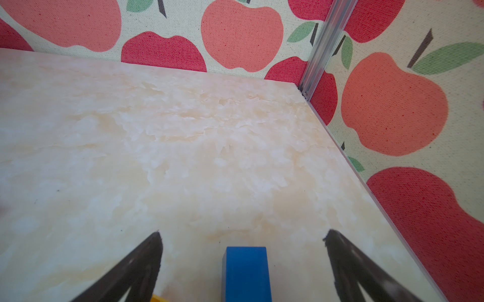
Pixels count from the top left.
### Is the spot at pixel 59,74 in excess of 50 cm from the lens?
no

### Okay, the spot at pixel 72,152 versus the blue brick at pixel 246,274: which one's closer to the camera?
That's the blue brick at pixel 246,274.

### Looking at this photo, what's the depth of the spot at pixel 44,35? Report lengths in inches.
Somewhere near 12.9 in.

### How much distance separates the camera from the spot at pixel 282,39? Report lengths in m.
Roughly 0.405 m from the viewpoint.

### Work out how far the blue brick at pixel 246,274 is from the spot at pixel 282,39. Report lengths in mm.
Just about 439 mm.

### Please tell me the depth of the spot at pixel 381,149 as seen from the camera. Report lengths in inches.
11.4 in, roughly.

